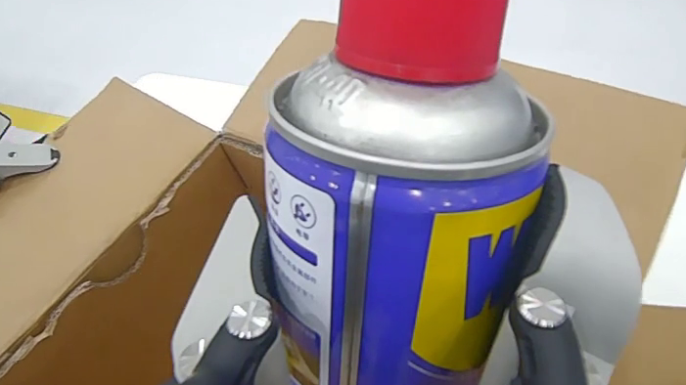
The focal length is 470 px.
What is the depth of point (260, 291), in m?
0.102
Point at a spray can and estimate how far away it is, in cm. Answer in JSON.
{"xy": [406, 156], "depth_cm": 8.3}
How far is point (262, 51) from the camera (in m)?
1.830
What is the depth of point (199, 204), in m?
0.344
